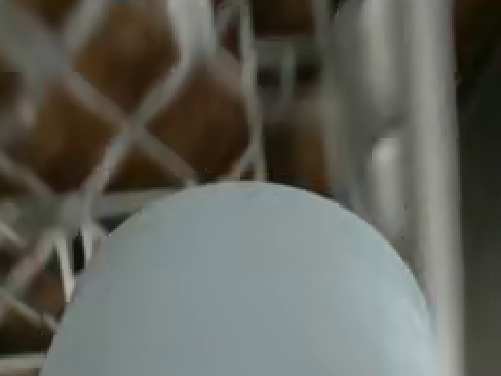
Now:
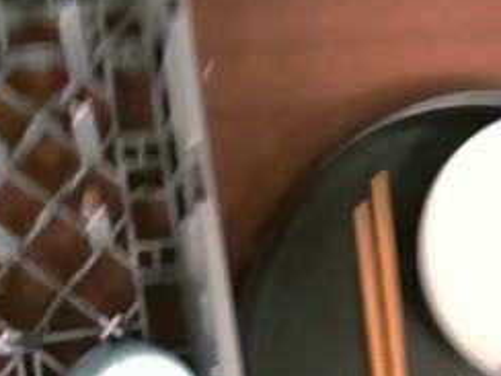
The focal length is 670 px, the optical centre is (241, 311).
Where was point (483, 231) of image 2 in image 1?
out of view
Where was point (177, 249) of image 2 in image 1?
[322, 58]
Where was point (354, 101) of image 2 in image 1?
out of view
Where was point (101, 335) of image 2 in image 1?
hidden
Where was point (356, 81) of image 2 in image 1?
out of view
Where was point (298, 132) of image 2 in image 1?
out of view
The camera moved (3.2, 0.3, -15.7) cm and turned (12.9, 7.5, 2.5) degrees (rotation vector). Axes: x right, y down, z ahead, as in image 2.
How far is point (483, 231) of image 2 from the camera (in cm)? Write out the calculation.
Same point in image 1: out of view, so can't triangulate
Depth ~ 44.6 cm
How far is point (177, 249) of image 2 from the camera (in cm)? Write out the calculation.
Same point in image 1: (322, 58)
Lens distortion: small
Corrected for the turn = (322, 58) rotated by (-12.9, -7.5, -2.5) degrees = (224, 219)
Parallax in x = 224 - 177 = 47 px
Pixels from centre = 224 - 241 = -17 px
Depth = (focal length * move right - pixels from centre * move ahead) / parallax = (670 * 3.2 - (-17) * (-15.7)) / 47 = (2144 - 266.9) / 47 = 1877.1 / 47 = 39.9 cm
